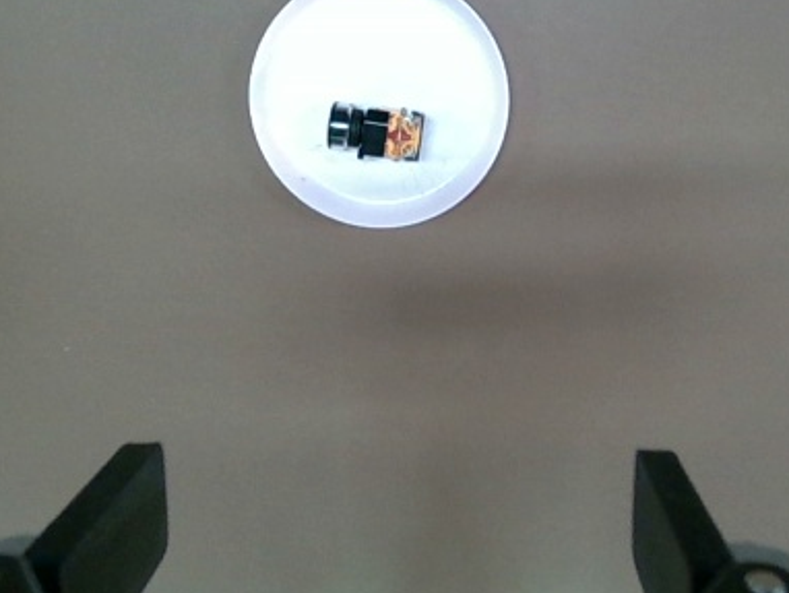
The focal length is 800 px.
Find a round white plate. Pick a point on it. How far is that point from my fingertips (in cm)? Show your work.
Where the fingertips would meet: at (406, 470), depth ≈ 16.4 cm
Round white plate: at (383, 40), depth ≈ 57.9 cm
Ahead = object depth - fingertip depth = 57.9 - 16.4 = 41.5 cm
Right of the fingertips ≈ -4.4 cm
Down from the fingertips ≈ -16.0 cm
Total distance = sqrt(ahead^2 + right^2 + down^2) = sqrt(41.5^2 + (-4.4)^2 + (-16.0)^2) = 44.7 cm
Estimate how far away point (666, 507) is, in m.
0.126
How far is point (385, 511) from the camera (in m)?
0.653
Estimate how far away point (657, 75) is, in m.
0.580
